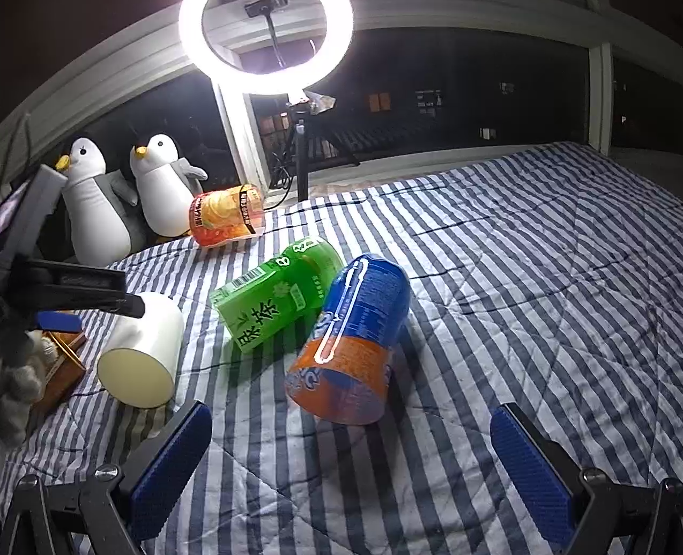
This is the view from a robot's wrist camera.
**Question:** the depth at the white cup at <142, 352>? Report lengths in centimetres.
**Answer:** 23

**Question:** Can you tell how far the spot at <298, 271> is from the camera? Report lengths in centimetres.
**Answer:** 29

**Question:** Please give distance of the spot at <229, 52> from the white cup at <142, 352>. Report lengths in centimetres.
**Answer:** 54

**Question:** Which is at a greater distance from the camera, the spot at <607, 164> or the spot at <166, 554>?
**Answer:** spot at <607, 164>

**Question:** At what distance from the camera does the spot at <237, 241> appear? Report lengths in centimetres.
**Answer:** 49

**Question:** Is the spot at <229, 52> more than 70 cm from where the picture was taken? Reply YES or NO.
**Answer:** NO

